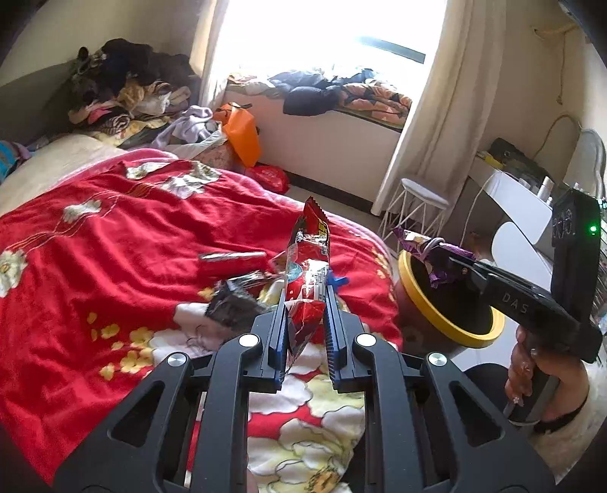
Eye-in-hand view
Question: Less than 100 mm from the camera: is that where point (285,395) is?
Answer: Nope.

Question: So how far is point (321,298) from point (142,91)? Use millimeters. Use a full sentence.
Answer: The actual distance between point (321,298) and point (142,91) is close to 1740 mm.

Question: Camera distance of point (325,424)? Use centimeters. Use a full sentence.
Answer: Point (325,424) sits 16.7 cm from the camera.

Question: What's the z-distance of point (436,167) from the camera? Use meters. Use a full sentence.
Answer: The estimated depth of point (436,167) from the camera is 1.259 m.

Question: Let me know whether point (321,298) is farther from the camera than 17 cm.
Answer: Nope.

